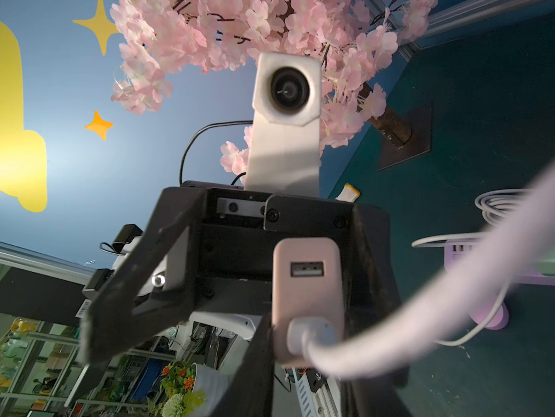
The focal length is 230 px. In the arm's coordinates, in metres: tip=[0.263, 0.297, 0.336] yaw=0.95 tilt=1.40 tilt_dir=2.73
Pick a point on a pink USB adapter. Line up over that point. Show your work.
Pink USB adapter: at (307, 275)
Where the gripper would land: (305, 328)
Offset right in the picture ~ 0.015 m
Offset up in the picture ~ 0.011 m
Picture right, in the arm's axes = (cos(yaw), sin(yaw)) = (cos(0.95), sin(0.95)) = (0.582, 0.813)
Picture up, in the arm's axes = (-sin(yaw), cos(yaw)) = (-0.813, 0.582)
Move = offset right * picture right + offset up * picture up = 0.015 * (0.582, 0.813) + 0.011 * (-0.813, 0.582) = (0.000, 0.019) m
Target = tip + move = (0.263, 0.297) + (0.000, 0.019) = (0.263, 0.316) m
Length of the move = sqrt(0.000**2 + 0.019**2) = 0.019 m
Lined up already (within 0.02 m)? 0.019 < 0.02, so yes
